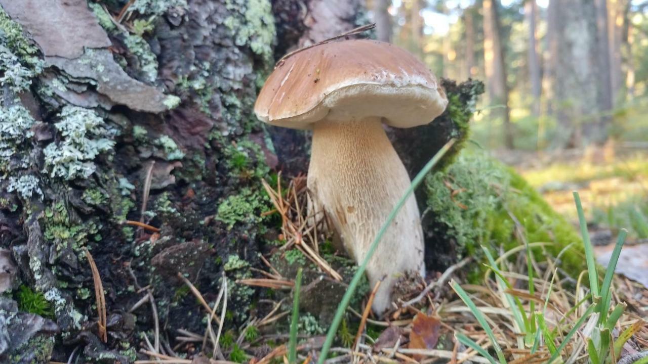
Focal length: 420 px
At its longest, the mushroom stem measures roughly 112 mm.
The true length of the brown mushroom cap, not its pixel size, is 84 mm.
The physical length of the mushroom located at 359,142 comes to roughly 151 mm.
Along the camera's viewing axis, the mushroom stem is 243 mm out.
The real-world width of the mushroom stem is close to 56 mm.
Looking at the mushroom located at 359,142 and the brown mushroom cap, the camera sits closer to the brown mushroom cap.
